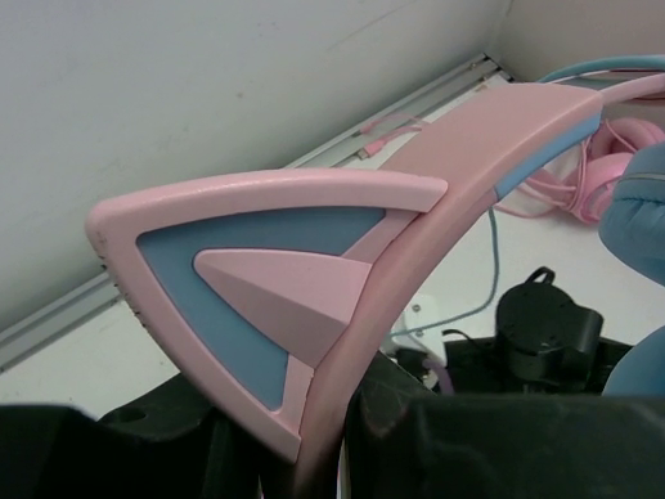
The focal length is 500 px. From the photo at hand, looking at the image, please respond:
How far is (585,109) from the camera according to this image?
3.27 inches

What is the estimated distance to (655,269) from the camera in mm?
144

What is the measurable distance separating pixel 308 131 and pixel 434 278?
0.284 metres

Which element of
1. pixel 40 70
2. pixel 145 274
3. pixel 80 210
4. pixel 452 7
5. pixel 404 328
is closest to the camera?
pixel 145 274

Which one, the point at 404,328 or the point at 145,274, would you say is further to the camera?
the point at 404,328

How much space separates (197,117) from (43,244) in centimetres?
23.3

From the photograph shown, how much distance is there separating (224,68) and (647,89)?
525 millimetres

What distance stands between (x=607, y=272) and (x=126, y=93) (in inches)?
24.98

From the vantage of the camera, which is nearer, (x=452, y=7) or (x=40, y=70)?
(x=40, y=70)

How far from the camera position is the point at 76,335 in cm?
59.4

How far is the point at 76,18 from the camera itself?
1.363ft

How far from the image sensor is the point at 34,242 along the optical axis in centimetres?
56.0

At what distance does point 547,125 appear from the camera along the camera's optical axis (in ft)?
0.265

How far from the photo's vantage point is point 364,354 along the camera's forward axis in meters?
0.080

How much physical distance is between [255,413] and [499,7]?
2.978 feet

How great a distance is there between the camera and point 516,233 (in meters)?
0.701

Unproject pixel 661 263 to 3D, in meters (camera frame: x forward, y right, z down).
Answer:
(0.141, 0.092, 0.004)

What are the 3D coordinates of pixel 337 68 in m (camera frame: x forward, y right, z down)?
(0.686, 0.007, -0.244)

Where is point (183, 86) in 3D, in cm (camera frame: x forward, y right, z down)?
(54.0, -16.1, -17.5)

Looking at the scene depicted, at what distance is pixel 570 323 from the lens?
347 mm

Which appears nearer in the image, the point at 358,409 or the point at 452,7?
the point at 358,409

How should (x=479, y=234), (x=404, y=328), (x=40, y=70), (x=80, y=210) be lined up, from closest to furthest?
(x=404, y=328)
(x=40, y=70)
(x=80, y=210)
(x=479, y=234)

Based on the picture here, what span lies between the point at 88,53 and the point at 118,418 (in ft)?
1.524
